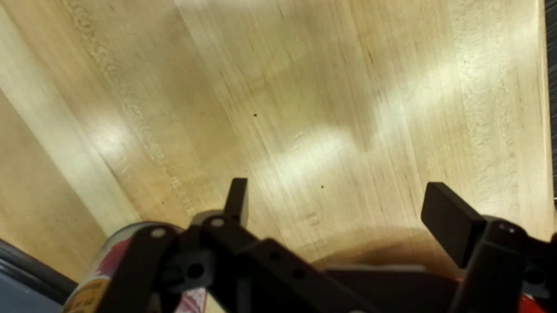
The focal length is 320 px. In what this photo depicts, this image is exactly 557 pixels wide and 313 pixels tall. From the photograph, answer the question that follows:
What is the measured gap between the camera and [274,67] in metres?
0.175

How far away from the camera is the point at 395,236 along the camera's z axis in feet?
0.733

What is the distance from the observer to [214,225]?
0.374ft

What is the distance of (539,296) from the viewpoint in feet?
0.372

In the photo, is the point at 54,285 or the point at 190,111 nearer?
the point at 190,111

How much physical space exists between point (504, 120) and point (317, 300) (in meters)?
0.183

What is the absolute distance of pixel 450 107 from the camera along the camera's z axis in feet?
0.621

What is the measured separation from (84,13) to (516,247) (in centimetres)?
20.9

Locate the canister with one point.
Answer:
(111, 260)

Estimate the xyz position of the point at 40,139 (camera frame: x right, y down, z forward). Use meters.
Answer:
(-0.136, -0.010, 0.184)

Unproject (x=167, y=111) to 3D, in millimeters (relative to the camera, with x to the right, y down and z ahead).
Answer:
(-63, -25, 181)

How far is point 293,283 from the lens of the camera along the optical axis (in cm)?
8.2

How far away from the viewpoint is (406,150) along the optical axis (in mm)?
198

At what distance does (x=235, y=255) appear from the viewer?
0.096m

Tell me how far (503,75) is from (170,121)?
0.191 meters

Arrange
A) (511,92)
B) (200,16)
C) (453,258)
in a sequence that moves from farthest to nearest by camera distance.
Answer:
(511,92) > (200,16) > (453,258)

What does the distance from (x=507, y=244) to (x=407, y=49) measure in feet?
0.365

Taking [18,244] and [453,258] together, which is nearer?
[453,258]
